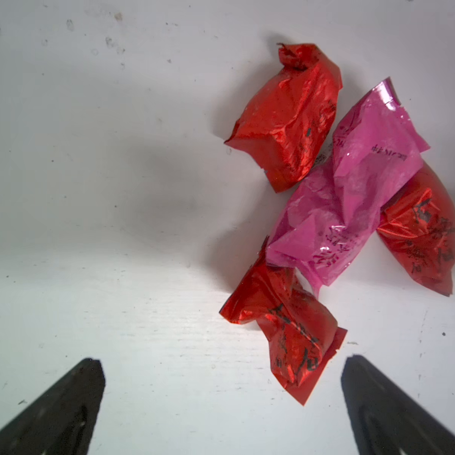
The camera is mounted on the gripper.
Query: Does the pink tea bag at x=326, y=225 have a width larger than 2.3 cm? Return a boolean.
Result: true
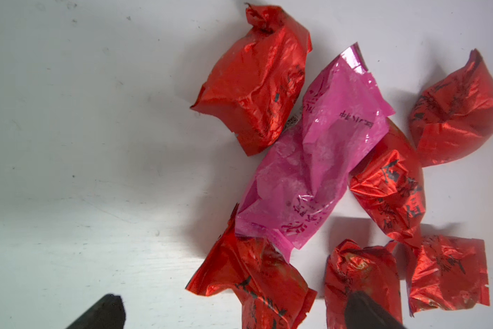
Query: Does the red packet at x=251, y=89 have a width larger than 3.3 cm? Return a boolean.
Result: true
